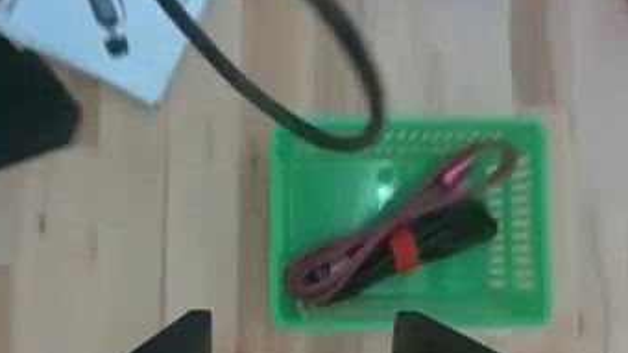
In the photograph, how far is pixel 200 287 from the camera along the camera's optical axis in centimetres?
36.3

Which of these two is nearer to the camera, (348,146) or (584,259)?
(348,146)

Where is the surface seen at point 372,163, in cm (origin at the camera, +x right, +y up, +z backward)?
(3.5, 0.7, -38.3)

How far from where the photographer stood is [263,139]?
38.1 centimetres

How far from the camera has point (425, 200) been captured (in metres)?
0.357

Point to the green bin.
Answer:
(290,226)

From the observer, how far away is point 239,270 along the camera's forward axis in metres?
0.368

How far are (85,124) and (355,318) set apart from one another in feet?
0.664

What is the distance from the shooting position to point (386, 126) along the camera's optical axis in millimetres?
340

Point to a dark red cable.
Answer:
(361,246)

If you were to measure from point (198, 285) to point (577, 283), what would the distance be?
0.242 meters

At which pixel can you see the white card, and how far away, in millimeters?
[108, 4], 363 millimeters

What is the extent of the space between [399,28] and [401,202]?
119mm

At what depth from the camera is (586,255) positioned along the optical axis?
40.2 centimetres

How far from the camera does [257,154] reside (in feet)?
1.245

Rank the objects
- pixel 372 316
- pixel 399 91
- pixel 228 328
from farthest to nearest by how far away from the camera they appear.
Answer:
pixel 399 91 > pixel 228 328 > pixel 372 316

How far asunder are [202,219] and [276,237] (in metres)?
0.070

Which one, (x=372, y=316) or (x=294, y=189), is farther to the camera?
(x=294, y=189)

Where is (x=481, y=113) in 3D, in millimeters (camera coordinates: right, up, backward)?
(106, 39, -403)

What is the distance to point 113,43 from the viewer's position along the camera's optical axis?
36.0 centimetres
